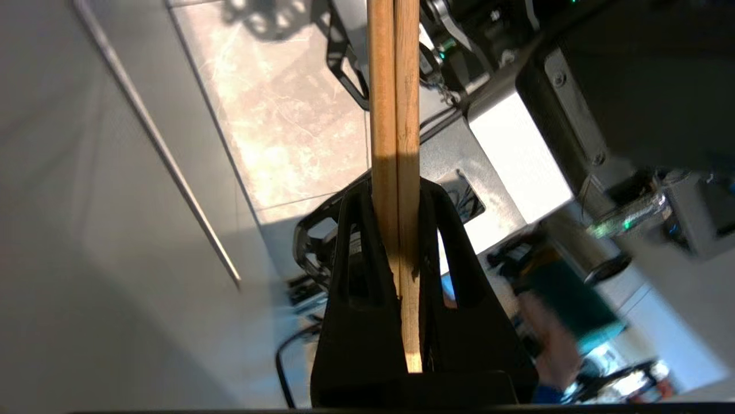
- closer one (pixel [592, 146], pixel [225, 112]): pixel [592, 146]
- greater camera distance (pixel [616, 43], pixel [289, 190]): pixel [289, 190]
- depth margin pixel [272, 225] over pixel [557, 203]: 82.9 cm
- pixel [121, 107] camera depth: 42.5 cm
- measured distance pixel [289, 190] to pixel [225, 112]: 30.2 cm
